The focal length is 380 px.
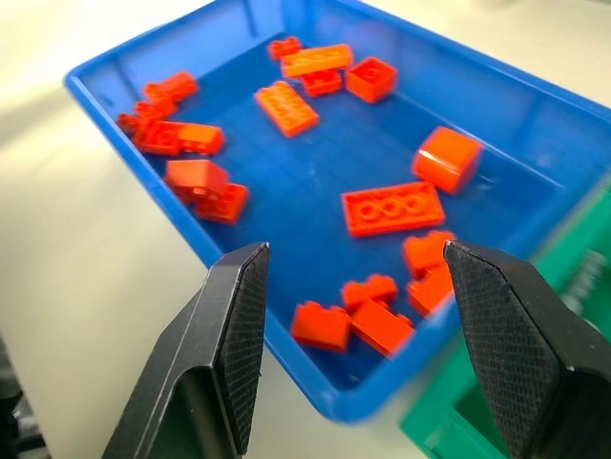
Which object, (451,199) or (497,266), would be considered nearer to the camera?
(497,266)

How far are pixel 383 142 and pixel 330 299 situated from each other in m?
0.139

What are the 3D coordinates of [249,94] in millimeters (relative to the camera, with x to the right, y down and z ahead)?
(-47, -125, 349)

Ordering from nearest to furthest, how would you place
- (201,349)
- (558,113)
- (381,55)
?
1. (201,349)
2. (558,113)
3. (381,55)

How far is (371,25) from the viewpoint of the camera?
0.301 meters

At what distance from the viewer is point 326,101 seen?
1.080ft

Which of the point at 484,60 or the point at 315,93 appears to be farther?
the point at 315,93

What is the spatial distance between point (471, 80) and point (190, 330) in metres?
0.266

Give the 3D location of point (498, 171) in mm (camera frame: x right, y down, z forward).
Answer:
(138, -40, 260)

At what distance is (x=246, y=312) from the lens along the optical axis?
2.89 inches

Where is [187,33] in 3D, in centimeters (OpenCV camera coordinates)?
(-10.7, -18.5, 35.4)

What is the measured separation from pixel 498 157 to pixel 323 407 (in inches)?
8.58

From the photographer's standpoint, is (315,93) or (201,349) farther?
(315,93)

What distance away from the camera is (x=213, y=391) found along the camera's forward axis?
0.198 ft

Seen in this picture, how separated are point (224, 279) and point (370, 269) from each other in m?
0.169

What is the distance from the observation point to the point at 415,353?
152 mm

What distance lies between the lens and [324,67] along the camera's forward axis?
33.3 cm

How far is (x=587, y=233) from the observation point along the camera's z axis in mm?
184

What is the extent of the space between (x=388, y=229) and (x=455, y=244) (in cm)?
14.7

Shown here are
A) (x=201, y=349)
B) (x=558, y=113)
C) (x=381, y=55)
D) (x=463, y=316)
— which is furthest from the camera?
(x=381, y=55)

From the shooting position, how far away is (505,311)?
7.1cm

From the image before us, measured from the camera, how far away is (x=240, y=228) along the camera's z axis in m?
0.267

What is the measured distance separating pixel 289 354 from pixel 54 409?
17.1 centimetres
